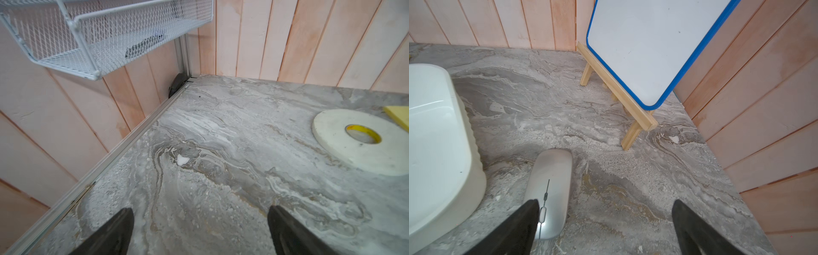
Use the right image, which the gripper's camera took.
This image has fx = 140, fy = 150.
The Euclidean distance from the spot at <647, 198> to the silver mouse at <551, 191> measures 144 mm.
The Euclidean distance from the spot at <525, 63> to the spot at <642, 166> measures 373 mm.
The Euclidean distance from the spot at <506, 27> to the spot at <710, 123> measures 582 mm.
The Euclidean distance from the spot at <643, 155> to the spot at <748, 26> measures 316 mm.
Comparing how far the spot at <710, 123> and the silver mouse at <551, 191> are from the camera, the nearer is the silver mouse at <551, 191>.
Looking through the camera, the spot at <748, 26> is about 281 mm away.
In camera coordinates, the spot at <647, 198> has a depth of 224 mm.
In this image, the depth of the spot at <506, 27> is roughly 381 mm.
